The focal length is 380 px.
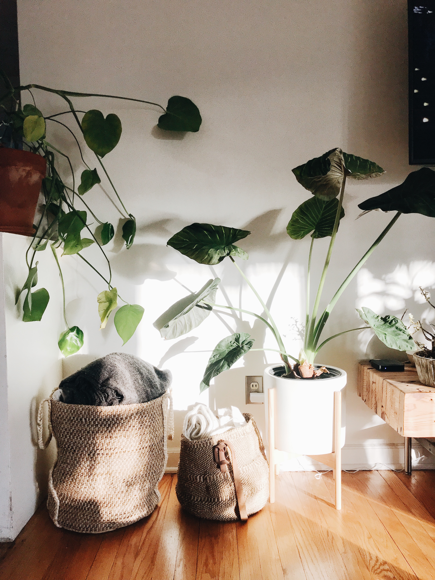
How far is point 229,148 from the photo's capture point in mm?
1595

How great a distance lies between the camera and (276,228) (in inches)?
63.0

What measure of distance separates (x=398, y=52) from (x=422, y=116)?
1.16ft

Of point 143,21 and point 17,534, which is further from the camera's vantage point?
point 143,21

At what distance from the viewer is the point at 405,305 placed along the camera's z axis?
162cm

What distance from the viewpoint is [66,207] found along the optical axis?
1.63 meters

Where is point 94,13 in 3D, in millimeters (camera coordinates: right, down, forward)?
(-515, -1153, 1571)

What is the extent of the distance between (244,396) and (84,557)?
31.3 inches

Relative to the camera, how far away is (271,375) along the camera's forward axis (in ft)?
4.45

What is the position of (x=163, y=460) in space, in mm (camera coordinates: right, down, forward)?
(-197, 618, 1368)

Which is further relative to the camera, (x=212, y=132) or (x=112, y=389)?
(x=212, y=132)

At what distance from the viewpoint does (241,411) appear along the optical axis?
163cm

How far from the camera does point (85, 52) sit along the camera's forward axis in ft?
5.18

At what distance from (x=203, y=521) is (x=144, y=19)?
196 centimetres

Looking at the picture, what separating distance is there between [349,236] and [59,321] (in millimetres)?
1284

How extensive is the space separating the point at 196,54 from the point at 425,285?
54.0 inches

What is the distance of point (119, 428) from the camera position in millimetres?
1245

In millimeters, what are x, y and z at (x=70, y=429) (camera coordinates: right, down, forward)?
(-489, 463, 1252)

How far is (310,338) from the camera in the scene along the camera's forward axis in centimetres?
138

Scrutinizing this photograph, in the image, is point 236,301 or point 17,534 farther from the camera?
point 236,301

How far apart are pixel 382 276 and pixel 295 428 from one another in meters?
0.76
